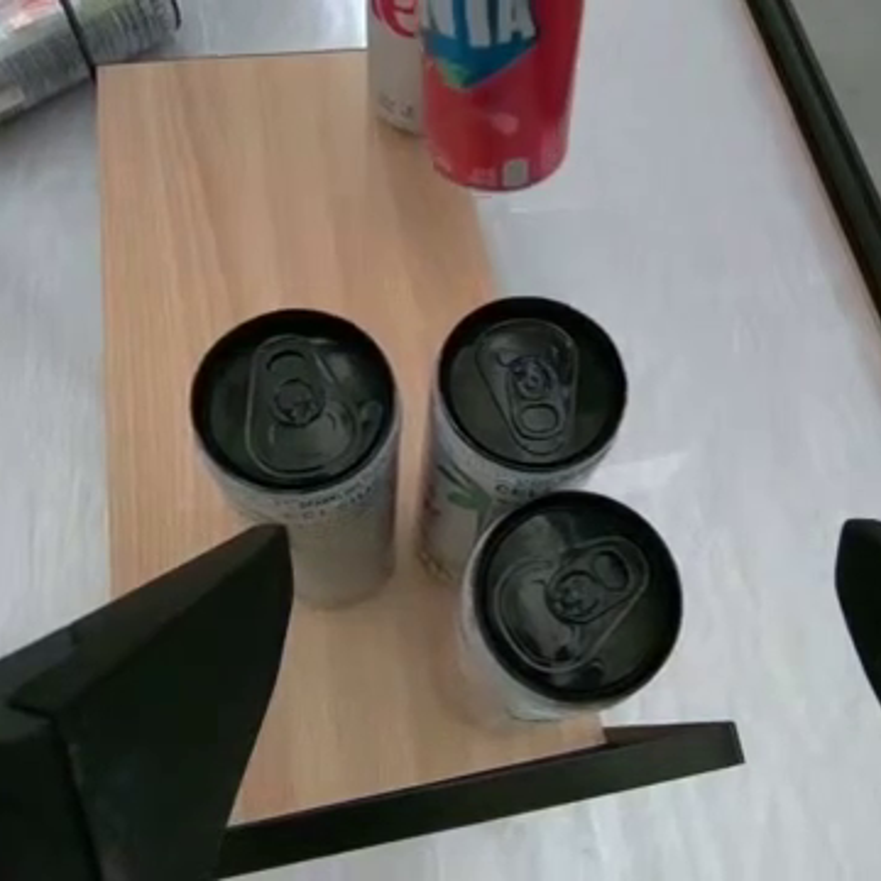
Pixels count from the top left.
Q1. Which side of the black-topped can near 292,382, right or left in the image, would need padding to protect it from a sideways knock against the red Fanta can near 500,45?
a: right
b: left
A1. a: right

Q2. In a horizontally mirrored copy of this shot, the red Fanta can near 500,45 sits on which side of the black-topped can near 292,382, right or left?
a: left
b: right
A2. a: left

